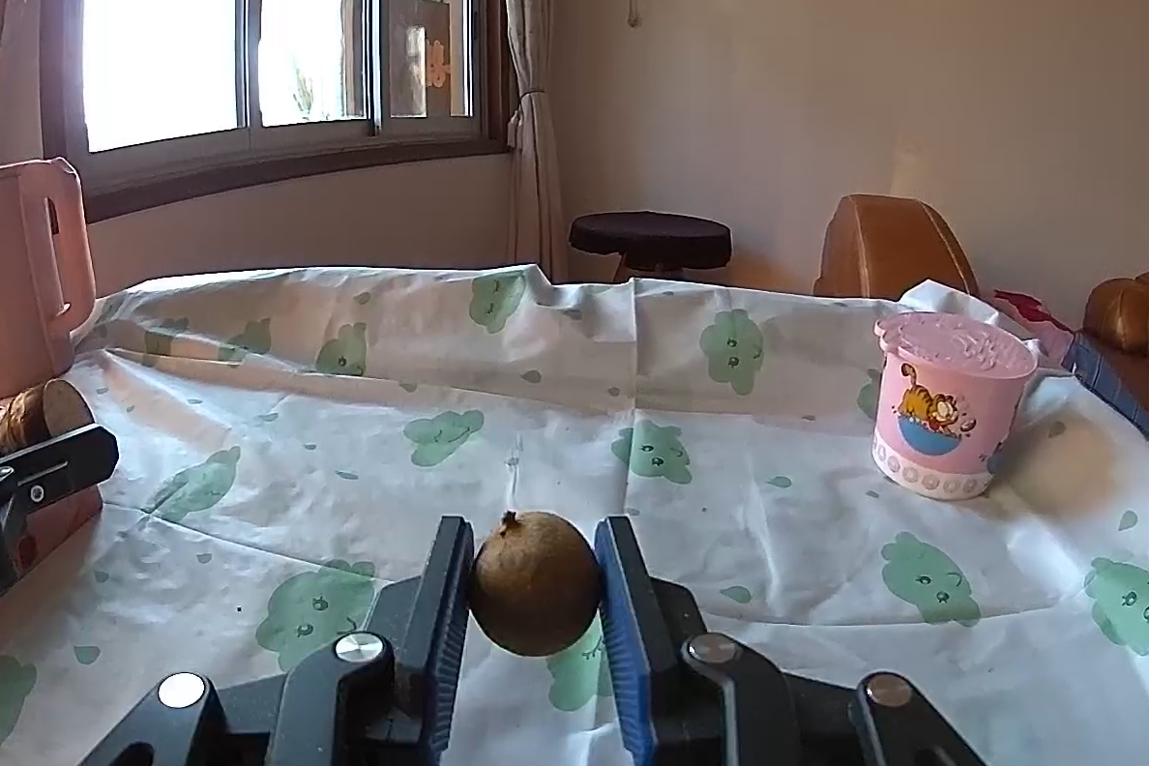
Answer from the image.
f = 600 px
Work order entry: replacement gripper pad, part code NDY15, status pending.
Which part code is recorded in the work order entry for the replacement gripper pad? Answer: The recorded part code is NDY15.
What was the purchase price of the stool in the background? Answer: The price of the stool cannot be determined from the photograph.
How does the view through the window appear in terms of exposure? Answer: Largely overexposed and bright white.
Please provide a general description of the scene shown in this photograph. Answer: A robotic gripper holds a round brown fruit above a surface covered with a white cloth printed with green cloud-like faces. A pink container decorated with a cartoon cat stands on the right, and part of a pink pitcher-like object with a handle is visible on the left. A window, a curtain, a dark round stool and brown leather-like furniture appear in the background.
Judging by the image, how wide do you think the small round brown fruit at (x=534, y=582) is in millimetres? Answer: About 26mm.
